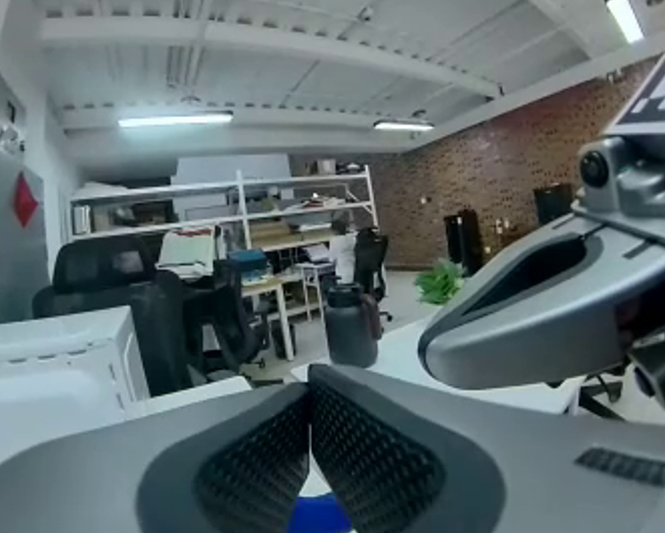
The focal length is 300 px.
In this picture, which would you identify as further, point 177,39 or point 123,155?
point 123,155

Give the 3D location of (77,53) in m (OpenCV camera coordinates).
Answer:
(-2.067, -1.667, 1.592)

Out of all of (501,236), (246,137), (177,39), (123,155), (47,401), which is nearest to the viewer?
(47,401)

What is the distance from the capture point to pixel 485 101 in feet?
14.214

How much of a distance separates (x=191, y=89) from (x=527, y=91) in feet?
15.115

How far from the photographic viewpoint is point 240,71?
2628 mm

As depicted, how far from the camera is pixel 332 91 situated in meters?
3.484

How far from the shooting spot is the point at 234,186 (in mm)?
3427

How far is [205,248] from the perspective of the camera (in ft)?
4.915

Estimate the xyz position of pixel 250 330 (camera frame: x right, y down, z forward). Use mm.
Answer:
(-499, 403, 1825)

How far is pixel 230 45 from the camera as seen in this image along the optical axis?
1.926 m

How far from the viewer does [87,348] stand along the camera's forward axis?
1.131 feet

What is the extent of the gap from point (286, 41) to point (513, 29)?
2413 millimetres

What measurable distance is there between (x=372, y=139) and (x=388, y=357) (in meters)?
4.772

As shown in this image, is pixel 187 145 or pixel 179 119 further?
pixel 187 145

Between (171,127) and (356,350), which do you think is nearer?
(356,350)

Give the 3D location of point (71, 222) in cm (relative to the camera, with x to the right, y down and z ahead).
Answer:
(-265.1, -37.0, 244.6)

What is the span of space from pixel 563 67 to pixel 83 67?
5.861 metres

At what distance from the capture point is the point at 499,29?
2384 millimetres

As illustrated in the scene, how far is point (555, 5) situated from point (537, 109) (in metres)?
2.129

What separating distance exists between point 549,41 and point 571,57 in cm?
77.4

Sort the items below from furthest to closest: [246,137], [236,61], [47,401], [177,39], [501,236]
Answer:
[501,236]
[246,137]
[236,61]
[177,39]
[47,401]

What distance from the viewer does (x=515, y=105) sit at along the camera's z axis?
385.5 centimetres
